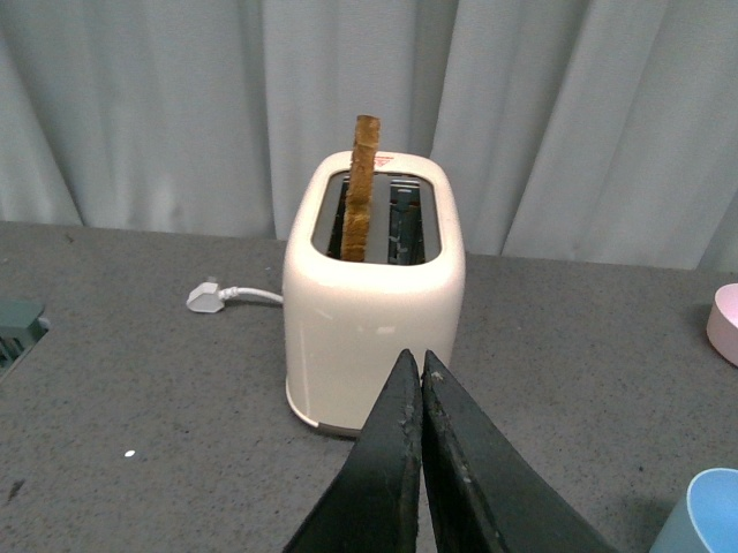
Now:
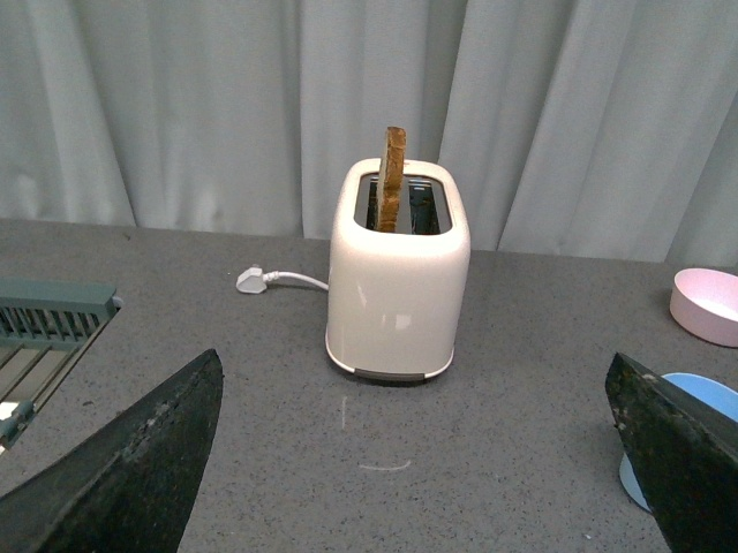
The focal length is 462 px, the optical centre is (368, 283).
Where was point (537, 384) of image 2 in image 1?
[548, 437]
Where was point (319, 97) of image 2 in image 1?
[287, 73]
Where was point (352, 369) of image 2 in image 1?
[315, 423]
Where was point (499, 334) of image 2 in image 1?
[502, 367]
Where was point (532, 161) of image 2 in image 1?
[544, 153]
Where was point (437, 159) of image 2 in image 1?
[430, 149]
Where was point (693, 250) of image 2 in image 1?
[730, 253]
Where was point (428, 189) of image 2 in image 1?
[415, 192]
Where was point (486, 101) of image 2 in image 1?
[489, 79]
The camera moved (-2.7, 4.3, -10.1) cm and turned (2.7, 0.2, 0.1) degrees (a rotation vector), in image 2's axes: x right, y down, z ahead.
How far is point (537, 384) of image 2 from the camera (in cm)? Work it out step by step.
In image 1: (548, 437)
Lens distortion: small
With the camera's turn undone = (548, 437) rotated by (-2.7, -0.2, -0.1) degrees = (549, 461)
Parallax in y = 461 − 384 = 77 px
Pixels from centre = 461 − 283 = 178 px
Depth = (focal length × move down − pixels from centre × move ahead) ÷ parallax = (462 × 4.3 − 178 × (-10.1)) ÷ 77 = (1986.6 − (-1797.8)) ÷ 77 = 3784.4 ÷ 77 = 49.1 cm
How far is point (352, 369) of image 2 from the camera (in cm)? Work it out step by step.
In image 1: (315, 423)
Lens distortion: small
With the camera's turn undone = (315, 423) rotated by (-2.7, -0.2, -0.1) degrees = (313, 447)
Parallax in y = 447 − 369 = 78 px
Pixels from centre = 447 − 283 = 164 px
Depth = (focal length × move down − pixels from centre × move ahead) ÷ parallax = (462 × 4.3 − 164 × (-10.1)) ÷ 78 = (1986.6 − (-1656.4)) ÷ 78 = 3643 ÷ 78 = 46.7 cm
